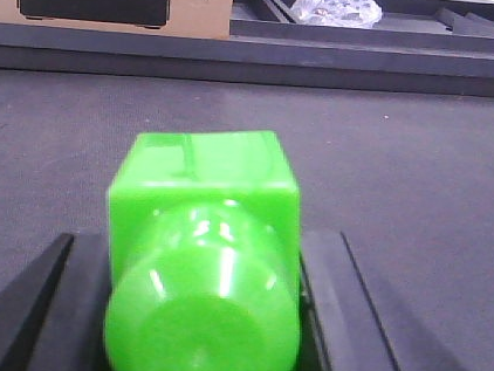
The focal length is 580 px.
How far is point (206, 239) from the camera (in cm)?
8.3
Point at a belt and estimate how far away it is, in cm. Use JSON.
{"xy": [445, 180], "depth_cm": 76.7}
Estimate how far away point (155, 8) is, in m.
0.937
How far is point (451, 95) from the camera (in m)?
1.052
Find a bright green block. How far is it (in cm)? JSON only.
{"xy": [201, 204], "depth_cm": 8.9}
